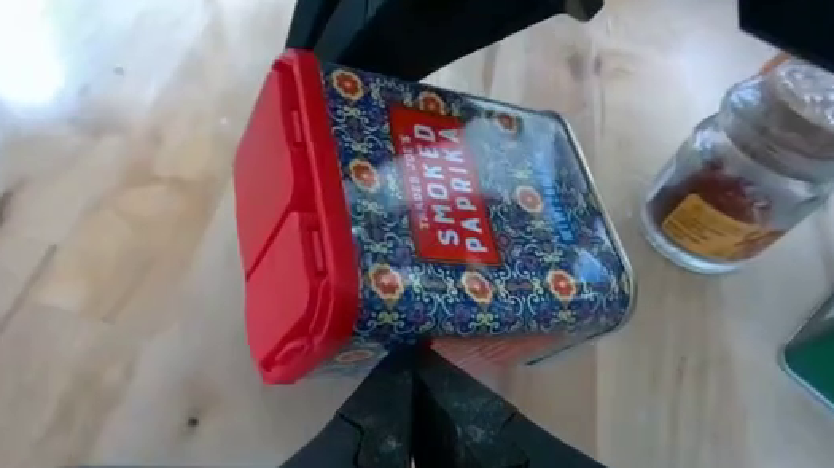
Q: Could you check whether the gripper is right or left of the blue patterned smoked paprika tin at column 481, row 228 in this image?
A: left
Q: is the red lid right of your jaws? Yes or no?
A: No
